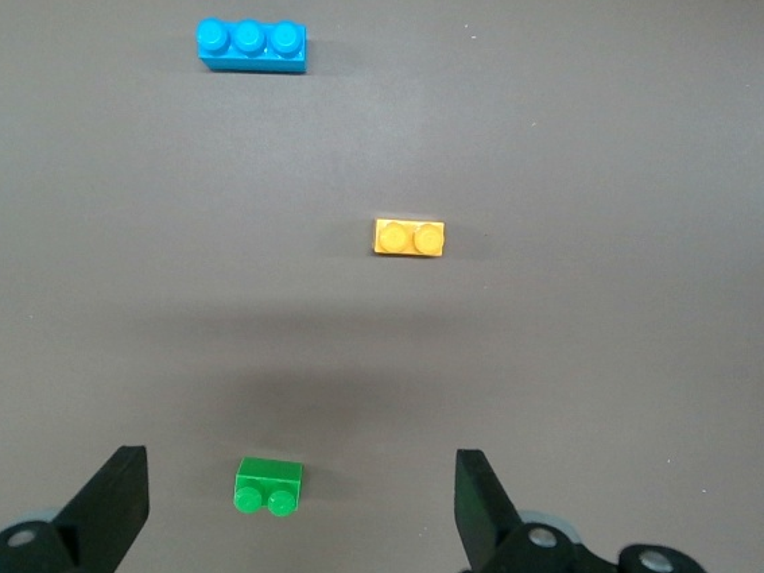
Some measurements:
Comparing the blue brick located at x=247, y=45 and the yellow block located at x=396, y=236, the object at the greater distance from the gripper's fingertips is the blue brick.
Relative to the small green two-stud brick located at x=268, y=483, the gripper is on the right.
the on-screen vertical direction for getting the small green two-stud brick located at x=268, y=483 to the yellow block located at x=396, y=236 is up
